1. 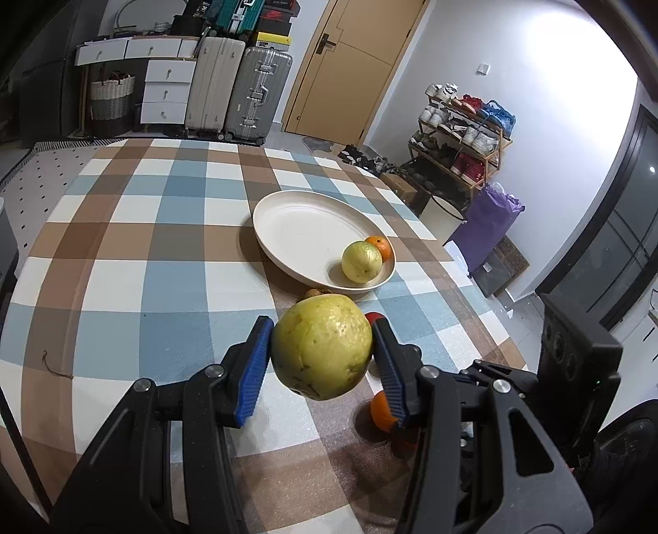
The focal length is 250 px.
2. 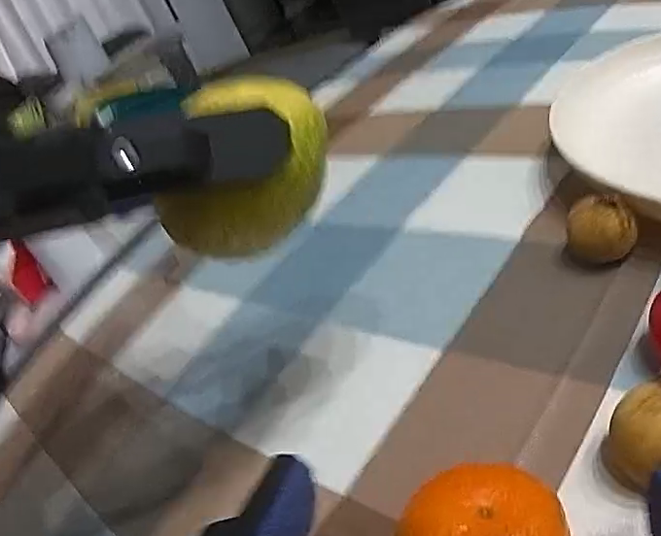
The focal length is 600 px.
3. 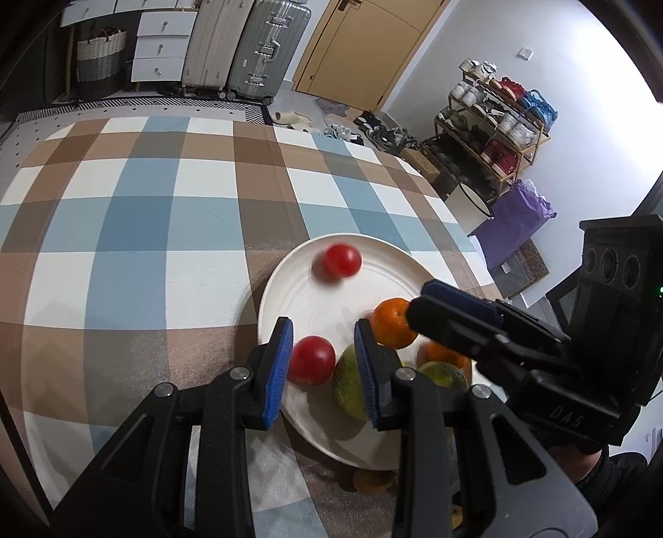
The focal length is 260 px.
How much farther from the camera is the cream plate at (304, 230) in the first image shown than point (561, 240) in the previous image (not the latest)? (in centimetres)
16.5 cm
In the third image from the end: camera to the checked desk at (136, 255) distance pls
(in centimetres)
around 25.9 cm
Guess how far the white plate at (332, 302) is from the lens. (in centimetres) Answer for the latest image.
around 24.1 cm
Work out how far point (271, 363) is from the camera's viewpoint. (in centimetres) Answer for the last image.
around 8.6 cm
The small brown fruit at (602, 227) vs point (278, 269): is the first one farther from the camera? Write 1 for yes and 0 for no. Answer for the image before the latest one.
0
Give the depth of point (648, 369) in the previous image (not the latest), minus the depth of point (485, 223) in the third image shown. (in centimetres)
-121.4 cm
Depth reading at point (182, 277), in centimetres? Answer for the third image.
around 19.8 cm
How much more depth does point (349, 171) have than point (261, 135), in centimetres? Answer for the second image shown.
around 26.3 cm
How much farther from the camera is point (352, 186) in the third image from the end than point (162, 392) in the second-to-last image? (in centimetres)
34.4 cm
